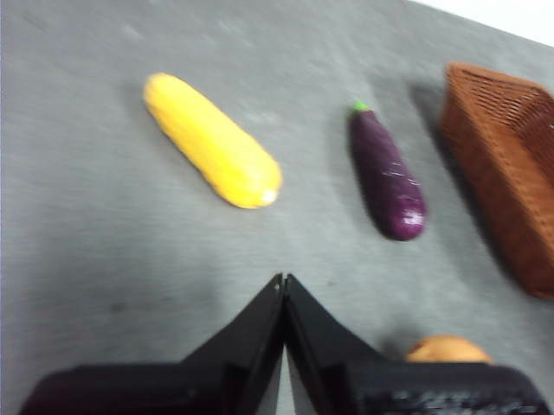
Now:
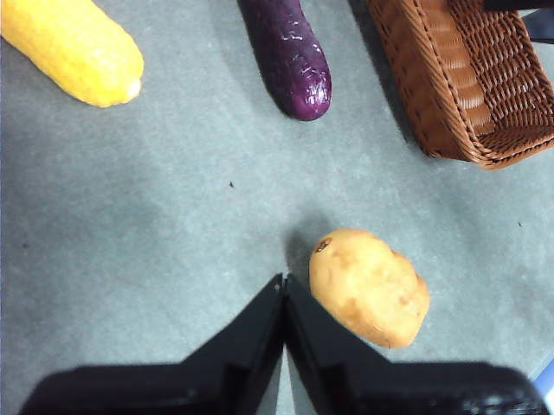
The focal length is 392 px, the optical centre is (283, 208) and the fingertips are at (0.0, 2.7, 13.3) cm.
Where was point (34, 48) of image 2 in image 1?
[206, 162]
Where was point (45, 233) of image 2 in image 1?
[184, 292]
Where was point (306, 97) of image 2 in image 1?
[402, 217]
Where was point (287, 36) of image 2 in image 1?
[387, 172]
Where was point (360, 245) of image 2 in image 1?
[457, 349]
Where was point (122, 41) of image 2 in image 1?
[267, 162]
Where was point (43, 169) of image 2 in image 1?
[194, 246]
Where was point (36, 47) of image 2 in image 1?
[208, 161]
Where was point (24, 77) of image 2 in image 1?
[192, 183]
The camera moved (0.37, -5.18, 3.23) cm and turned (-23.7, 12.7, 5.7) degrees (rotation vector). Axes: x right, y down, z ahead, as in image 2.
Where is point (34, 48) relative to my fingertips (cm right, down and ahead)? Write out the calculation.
Match in image 1: (206, 162)
Lens distortion: small
Without the rotation = (206, 162) rotated by (23.7, -12.7, -5.7) degrees = (74, -19)
Shift in y = -19 - 48 = -67 px
Pixels from centre = -19 - 208 = -227 px
Depth = (focal length * move down - pixels from centre * move ahead) / shift = (392 * (-5.18) - (-227) * 3.23) / (-67) = (-2030.56 - (-733.21)) / (-67) = -1297.35 / (-67) = 19.4 cm
Right of the camera = (x - centre x) * depth / focal length = (34 - 283) * 19.4 / 392 = -12.3 cm
Down from the camera = (y - centre y) * depth / focal length = (48 - 208) * 19.4 / 392 = -7.9 cm
From the fingertips = (right, down, depth) - fingertips = (-12.3, -7.9, 19.4) - (0.0, 2.7, 13.3) = (-12.3, -10.6, 6.1) cm
Would the fingertips close on that exact spot? no
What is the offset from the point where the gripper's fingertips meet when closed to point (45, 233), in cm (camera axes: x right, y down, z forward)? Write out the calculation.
Match in image 1: (184, 292)
Lens distortion: small
Without the rotation = (184, 292) rotated by (23.7, -12.7, -5.7) degrees = (86, 142)
Shift in y = 142 - 233 = -91 px
Pixels from centre = 142 - 208 = -66 px
Depth = (focal length * move down - pixels from centre * move ahead) / shift = (392 * (-5.18) - (-66) * 3.23) / (-91) = (-2030.56 - (-213.18)) / (-91) = -1817.38 / (-91) = 20.0 cm
Right of the camera = (x - centre x) * depth / focal length = (45 - 283) * 20.0 / 392 = -12.1 cm
Down from the camera = (y - centre y) * depth / focal length = (233 - 208) * 20.0 / 392 = 1.3 cm
From the fingertips = (right, down, depth) - fingertips = (-12.1, 1.3, 20.0) - (0.0, 2.7, 13.3) = (-12.1, -1.4, 6.7) cm
Would the fingertips close on that exact spot? no
